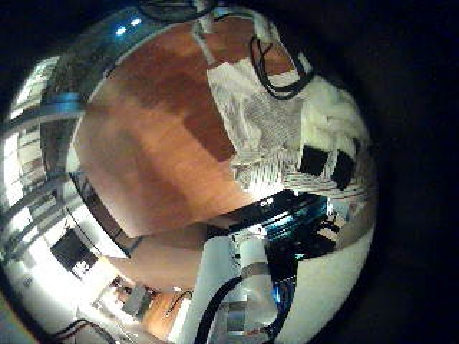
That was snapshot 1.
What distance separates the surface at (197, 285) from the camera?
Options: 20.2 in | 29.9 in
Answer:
29.9 in
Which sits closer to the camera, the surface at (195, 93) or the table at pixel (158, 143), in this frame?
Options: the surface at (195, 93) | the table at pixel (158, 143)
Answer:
the surface at (195, 93)
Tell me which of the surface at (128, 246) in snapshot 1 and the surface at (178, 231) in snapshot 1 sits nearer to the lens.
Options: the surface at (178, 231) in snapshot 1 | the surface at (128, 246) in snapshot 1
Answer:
the surface at (178, 231) in snapshot 1
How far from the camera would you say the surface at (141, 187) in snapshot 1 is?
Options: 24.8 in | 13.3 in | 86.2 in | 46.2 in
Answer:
13.3 in
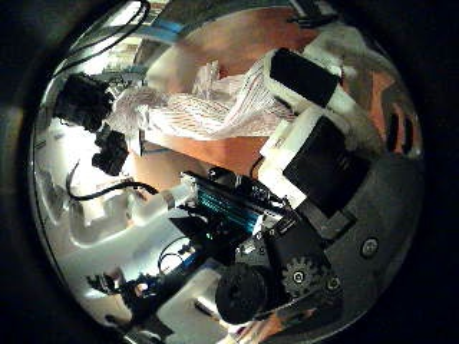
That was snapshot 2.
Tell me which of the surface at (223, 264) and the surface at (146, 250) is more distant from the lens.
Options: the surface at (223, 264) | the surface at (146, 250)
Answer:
the surface at (146, 250)
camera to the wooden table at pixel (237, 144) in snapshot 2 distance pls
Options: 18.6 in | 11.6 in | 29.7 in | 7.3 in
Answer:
11.6 in
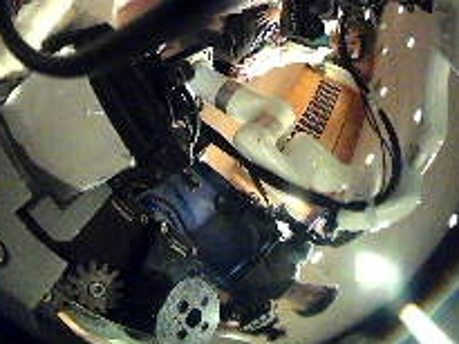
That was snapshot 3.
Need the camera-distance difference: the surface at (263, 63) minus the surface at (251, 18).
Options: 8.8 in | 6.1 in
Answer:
8.8 in
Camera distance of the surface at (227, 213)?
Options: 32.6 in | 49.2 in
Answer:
32.6 in
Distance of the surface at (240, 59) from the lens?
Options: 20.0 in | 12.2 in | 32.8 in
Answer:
32.8 in
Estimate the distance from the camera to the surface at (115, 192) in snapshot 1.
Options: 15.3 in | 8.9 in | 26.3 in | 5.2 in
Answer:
15.3 in
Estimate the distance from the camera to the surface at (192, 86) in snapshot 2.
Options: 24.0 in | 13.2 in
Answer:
13.2 in
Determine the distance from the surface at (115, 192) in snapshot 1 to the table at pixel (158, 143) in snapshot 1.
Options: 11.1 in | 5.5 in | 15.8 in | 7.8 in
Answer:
11.1 in
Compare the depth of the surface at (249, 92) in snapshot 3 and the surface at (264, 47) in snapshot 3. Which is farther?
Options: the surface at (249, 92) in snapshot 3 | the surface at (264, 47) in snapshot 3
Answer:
the surface at (264, 47) in snapshot 3
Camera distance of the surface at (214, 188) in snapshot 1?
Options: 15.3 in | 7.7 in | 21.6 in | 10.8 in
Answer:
10.8 in
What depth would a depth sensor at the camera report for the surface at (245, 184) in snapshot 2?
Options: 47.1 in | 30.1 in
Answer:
30.1 in
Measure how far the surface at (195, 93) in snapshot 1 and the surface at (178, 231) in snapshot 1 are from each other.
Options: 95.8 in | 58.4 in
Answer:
58.4 in
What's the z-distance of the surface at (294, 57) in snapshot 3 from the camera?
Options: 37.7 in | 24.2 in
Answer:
37.7 in
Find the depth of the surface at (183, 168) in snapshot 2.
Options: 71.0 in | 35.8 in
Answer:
71.0 in
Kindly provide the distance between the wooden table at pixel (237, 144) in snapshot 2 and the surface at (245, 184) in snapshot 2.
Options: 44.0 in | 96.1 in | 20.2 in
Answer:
20.2 in
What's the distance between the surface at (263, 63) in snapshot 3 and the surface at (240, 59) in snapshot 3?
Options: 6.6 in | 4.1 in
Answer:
6.6 in
